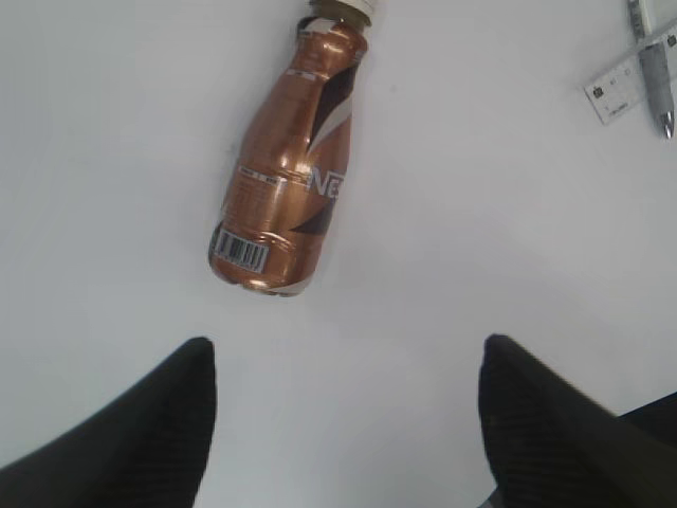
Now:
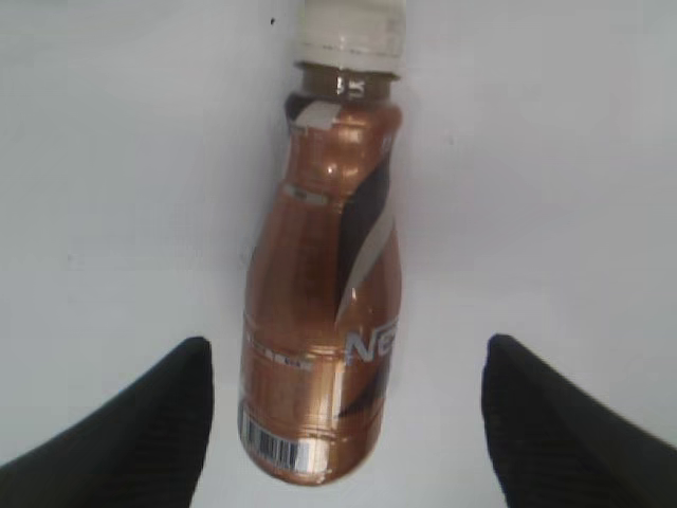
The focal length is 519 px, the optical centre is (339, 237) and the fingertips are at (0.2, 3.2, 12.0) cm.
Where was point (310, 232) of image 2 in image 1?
[300, 96]
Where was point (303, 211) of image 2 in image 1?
[298, 83]
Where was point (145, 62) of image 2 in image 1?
out of view
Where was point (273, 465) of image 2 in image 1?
[237, 266]
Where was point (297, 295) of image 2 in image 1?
[284, 132]
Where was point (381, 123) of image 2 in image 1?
[356, 41]
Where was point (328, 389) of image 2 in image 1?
[291, 205]
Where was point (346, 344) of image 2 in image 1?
[310, 174]
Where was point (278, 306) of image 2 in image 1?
[270, 139]
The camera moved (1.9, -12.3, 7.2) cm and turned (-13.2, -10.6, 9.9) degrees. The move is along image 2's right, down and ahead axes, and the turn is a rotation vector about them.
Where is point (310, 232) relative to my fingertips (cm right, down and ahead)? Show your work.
Same point in image 1: (300, 96)
Lens distortion: small
With the camera's turn undone = (300, 96) rotated by (13.2, 10.6, -9.9) degrees = (360, -42)
Disparity in y = -42 − 232 = -274 px
Pixels from centre = -42 − 237 = -279 px
Depth = (focal length × move down − pixels from centre × move ahead) ÷ disparity = (519 × (-12.3) − (-279) × 7.2) ÷ (-274) = (-6383.7 − (-2008.8)) ÷ (-274) = -4374.9 ÷ (-274) = 16.0 cm
Right of the camera = (x − centre x) × depth ÷ focal length = (310 − 339) × 16.0 ÷ 519 = -0.9 cm
Down from the camera = (y − centre y) × depth ÷ focal length = (232 − 237) × 16.0 ÷ 519 = -0.2 cm
From the fingertips = (right, down, depth) − fingertips = (-0.9, -0.2, 16.0) − (0.2, 3.2, 12.0) = (-1.1, -3.4, 4.0) cm
Between the fingers? no
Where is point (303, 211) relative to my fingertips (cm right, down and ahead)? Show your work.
Same point in image 1: (298, 83)
Lens distortion: small
With the camera's turn undone = (298, 83) rotated by (13.2, 10.6, -9.9) degrees = (355, -56)
Disparity in y = -56 − 211 = -267 px
Pixels from centre = -56 − 237 = -293 px
Depth = (focal length × move down − pixels from centre × move ahead) ÷ disparity = (519 × (-12.3) − (-293) × 7.2) ÷ (-267) = (-6383.7 − (-2109.6)) ÷ (-267) = -4274.1 ÷ (-267) = 16.0 cm
Right of the camera = (x − centre x) × depth ÷ focal length = (303 − 339) × 16.0 ÷ 519 = -1.1 cm
Down from the camera = (y − centre y) × depth ÷ focal length = (211 − 237) × 16.0 ÷ 519 = -0.8 cm
From the fingertips = (right, down, depth) − fingertips = (-1.1, -0.8, 16.0) − (0.2, 3.2, 12.0) = (-1.3, -4.0, 4.0) cm
Between the fingers? no
